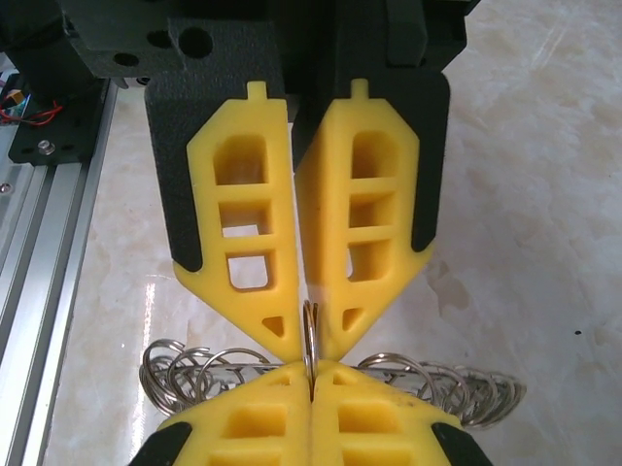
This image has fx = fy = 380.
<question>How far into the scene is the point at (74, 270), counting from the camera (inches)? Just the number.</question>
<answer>11.5</answer>
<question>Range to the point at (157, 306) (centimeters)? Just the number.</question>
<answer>27.8</answer>
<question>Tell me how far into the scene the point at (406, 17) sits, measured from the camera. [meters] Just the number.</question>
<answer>0.076</answer>
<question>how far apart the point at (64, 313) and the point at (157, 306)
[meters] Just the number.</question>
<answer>0.067</answer>
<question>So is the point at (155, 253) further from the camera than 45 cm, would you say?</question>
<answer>No</answer>
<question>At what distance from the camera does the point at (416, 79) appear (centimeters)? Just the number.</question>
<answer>7.8</answer>
